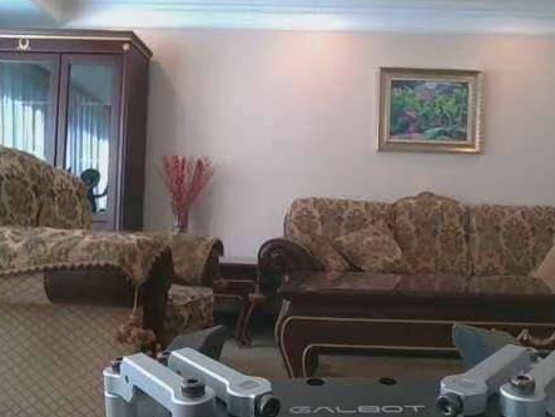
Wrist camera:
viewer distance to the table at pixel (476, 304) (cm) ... 160
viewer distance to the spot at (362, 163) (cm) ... 374
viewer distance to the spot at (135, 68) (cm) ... 367
